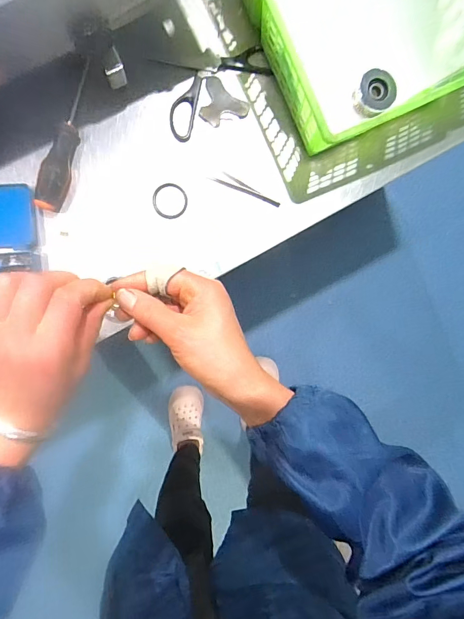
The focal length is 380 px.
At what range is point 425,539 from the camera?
0.278 meters

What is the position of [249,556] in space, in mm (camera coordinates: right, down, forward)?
(27, 372, 569)

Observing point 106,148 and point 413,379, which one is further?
point 413,379

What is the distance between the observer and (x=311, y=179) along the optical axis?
47.1 centimetres

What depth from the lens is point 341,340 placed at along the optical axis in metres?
1.249

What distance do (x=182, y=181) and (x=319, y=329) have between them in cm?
88.1

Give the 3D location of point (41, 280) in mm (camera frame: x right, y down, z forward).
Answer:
(-128, -20, 255)

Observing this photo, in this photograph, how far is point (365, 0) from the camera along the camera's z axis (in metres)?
0.461

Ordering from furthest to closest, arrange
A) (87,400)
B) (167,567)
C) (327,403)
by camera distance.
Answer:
(87,400) > (167,567) > (327,403)

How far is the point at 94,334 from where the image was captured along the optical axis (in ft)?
0.956

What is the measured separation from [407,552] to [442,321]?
1072mm

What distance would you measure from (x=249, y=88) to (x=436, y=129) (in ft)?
0.816

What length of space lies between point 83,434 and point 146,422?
19.7cm

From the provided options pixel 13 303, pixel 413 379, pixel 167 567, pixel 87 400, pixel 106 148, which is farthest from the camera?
pixel 413 379

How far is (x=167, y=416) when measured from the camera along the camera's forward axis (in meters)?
1.161

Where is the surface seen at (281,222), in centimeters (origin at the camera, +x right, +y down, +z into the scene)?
(6.2, -10.8, 46.5)

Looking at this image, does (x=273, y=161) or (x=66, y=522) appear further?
(x=66, y=522)

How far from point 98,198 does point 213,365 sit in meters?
0.292

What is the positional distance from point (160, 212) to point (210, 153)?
96 mm

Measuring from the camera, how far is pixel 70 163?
0.446 meters

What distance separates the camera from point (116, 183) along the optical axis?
455 mm

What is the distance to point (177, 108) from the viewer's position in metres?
0.457

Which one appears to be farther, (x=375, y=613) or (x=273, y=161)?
(x=273, y=161)
